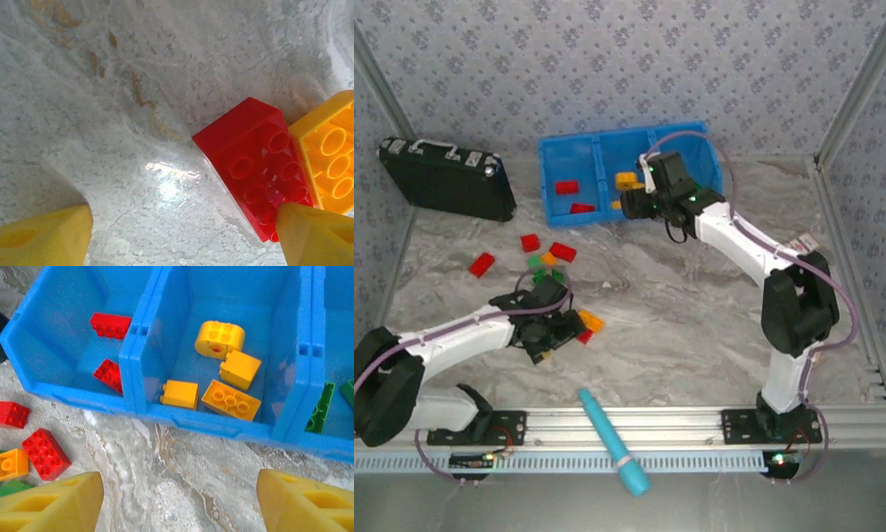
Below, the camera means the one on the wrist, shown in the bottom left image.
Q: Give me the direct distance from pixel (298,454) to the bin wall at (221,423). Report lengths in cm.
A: I'd say 10.9 cm.
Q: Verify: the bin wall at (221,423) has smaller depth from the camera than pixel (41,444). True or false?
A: true
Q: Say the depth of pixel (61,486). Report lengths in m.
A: Close to 0.076 m.
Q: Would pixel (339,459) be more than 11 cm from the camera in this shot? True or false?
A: true
